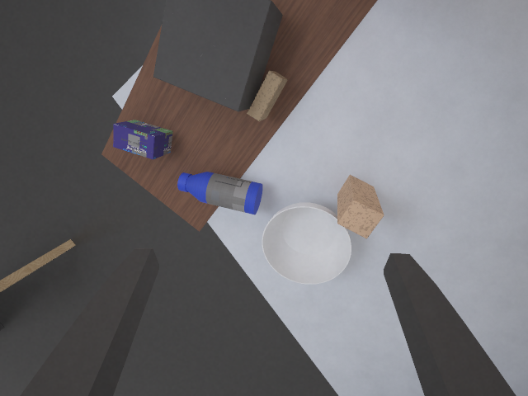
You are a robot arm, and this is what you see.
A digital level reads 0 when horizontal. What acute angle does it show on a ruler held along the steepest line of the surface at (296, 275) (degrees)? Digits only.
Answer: 81
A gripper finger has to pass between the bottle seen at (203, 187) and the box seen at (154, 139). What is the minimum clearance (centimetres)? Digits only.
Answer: 4.1
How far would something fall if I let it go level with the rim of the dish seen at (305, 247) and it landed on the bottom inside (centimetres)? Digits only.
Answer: 5.1
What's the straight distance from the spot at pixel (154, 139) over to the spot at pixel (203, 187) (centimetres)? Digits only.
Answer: 9.9
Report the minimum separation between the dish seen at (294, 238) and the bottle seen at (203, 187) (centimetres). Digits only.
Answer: 2.5
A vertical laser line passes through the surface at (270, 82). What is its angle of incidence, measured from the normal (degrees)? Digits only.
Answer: 0
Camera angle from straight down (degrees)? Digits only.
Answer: 25
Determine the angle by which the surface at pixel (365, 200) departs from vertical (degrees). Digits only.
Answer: 0
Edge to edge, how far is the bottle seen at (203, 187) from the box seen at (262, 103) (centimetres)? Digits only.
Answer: 9.5
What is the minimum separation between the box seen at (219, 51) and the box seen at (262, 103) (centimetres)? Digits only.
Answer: 0.5
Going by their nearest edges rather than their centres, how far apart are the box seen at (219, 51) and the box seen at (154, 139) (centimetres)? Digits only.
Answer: 8.2
